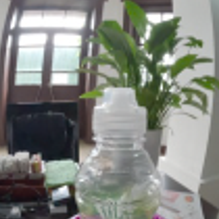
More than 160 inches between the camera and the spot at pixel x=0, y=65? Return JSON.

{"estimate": false}

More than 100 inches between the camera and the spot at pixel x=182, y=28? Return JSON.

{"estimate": false}

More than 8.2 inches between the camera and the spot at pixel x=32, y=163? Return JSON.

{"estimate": true}

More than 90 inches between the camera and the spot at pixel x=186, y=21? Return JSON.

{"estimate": false}

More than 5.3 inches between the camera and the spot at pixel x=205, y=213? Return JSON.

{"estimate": true}

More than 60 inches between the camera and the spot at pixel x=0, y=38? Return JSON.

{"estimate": true}

